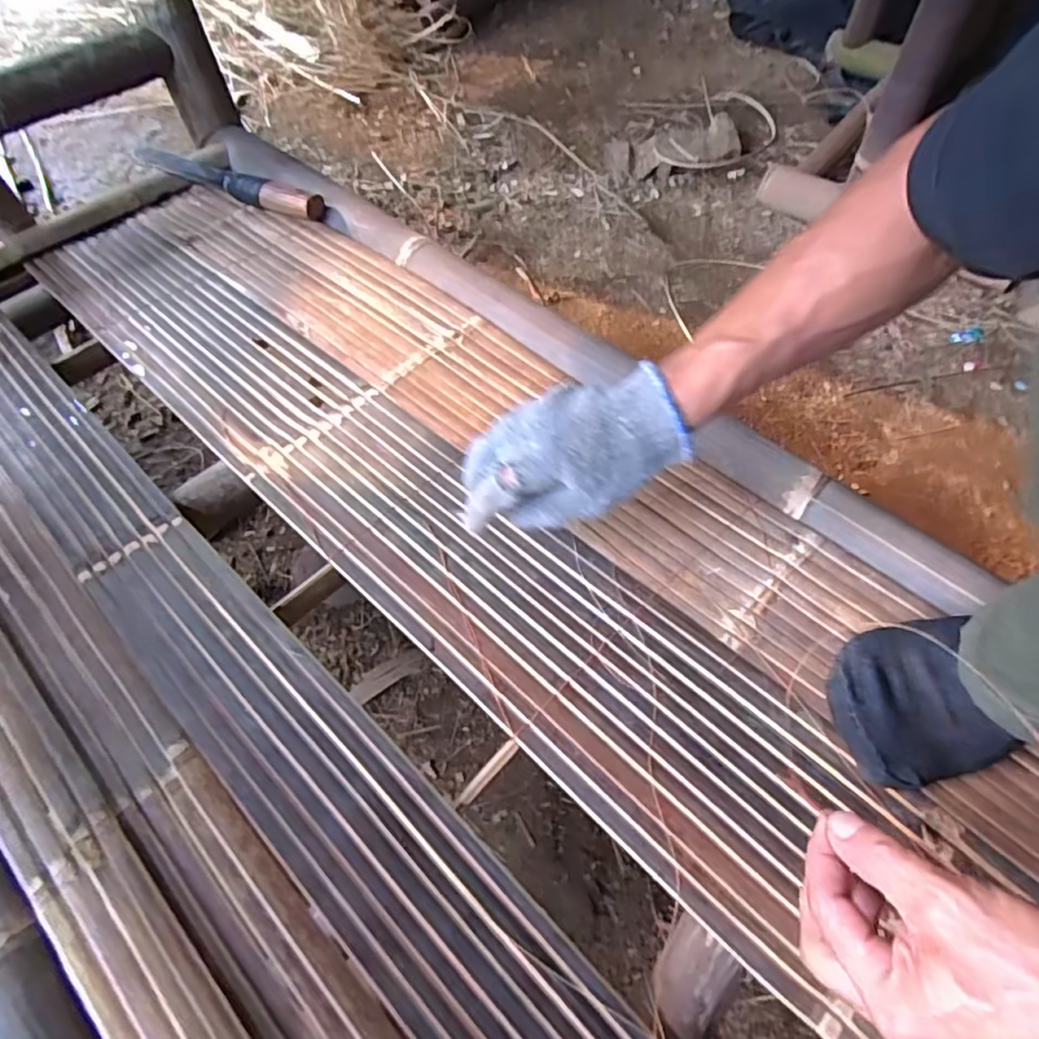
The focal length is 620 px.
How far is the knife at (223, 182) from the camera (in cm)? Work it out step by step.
Opposite edges: (135, 155), (326, 210)
Physical size parallel to the image plane ≈ 26.3 cm
Size in the image = √((326 - 135)² + (210 - 155)²) = 199 px
Depth = focal length × physical size / size in the image = 620 × 26.3 / 199 = 81.9 cm
